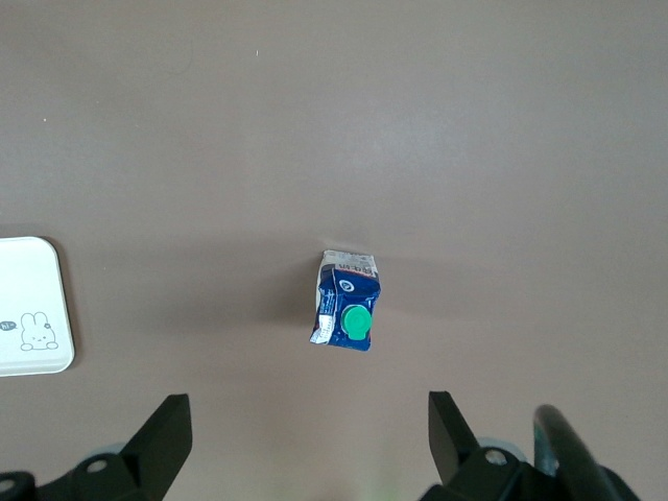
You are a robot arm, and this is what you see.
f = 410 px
### Teleop check — nudging the hand 50 cm forward, would it still be short of the milk at (347, 303)?
no

### Operator question: is the milk at (347, 303) to the gripper's left in this view?
no

